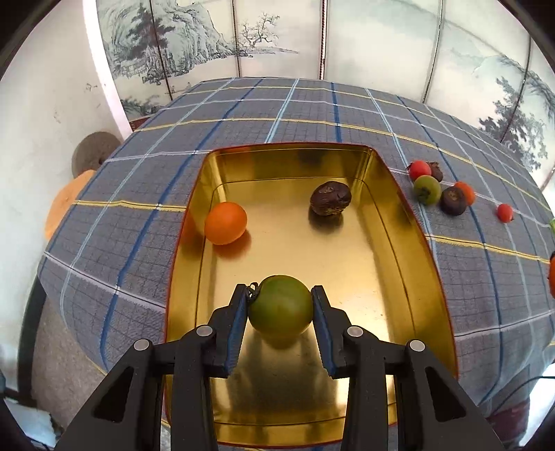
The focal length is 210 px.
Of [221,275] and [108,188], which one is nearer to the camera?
[221,275]

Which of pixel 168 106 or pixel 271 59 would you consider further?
pixel 271 59

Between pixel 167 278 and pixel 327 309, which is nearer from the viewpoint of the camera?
pixel 327 309

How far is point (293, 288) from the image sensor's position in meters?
0.112

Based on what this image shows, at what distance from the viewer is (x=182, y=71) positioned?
89.2 cm

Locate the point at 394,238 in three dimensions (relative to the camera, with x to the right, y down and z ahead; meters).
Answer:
(0.107, 0.004, 0.176)

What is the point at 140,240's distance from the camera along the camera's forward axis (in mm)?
194

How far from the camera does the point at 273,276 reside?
121mm

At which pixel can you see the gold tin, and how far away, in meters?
(409, 221), 0.150 meters

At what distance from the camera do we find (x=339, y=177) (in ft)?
0.760

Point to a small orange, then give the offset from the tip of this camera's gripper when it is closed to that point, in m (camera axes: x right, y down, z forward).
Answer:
(225, 223), offset (-0.042, -0.044, 0.037)

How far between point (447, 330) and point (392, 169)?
0.224m

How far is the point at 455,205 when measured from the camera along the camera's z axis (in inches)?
7.53

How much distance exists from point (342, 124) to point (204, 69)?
3.562 feet

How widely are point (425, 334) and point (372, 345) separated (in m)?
0.097

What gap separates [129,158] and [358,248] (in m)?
0.385

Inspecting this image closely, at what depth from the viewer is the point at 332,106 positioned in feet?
1.213

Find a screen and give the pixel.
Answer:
[194,44]

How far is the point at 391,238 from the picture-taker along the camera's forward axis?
182 millimetres

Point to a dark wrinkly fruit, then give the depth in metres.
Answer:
(330,198), 0.184 metres

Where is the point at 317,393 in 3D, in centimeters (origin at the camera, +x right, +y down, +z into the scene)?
(2.7, 11.2, 11.8)

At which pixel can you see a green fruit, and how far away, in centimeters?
(280, 305), 10.6 centimeters
